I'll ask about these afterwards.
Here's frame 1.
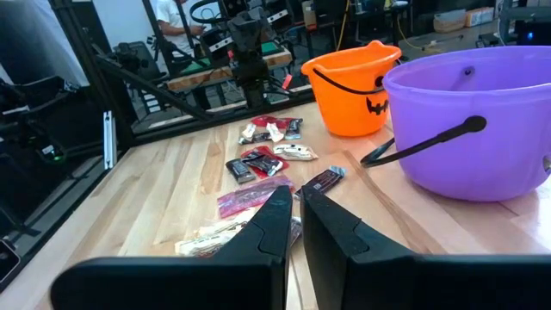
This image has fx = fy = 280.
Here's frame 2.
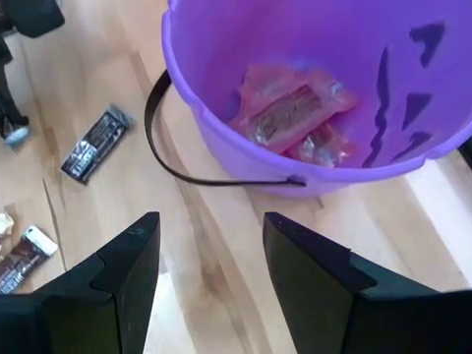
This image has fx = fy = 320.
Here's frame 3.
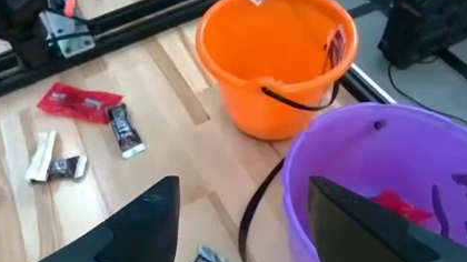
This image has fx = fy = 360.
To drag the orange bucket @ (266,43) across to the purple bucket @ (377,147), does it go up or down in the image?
down
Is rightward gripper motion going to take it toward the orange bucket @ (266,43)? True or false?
true
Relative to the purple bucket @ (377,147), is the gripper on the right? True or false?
false
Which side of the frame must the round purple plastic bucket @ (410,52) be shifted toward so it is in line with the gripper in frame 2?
left
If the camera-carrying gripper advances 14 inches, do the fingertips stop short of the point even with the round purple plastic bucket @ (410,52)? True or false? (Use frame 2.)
false
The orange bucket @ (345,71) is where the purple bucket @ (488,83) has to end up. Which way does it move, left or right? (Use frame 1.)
left
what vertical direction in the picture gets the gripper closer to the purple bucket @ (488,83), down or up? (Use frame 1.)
up
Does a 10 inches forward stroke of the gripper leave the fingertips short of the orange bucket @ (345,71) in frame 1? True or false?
true
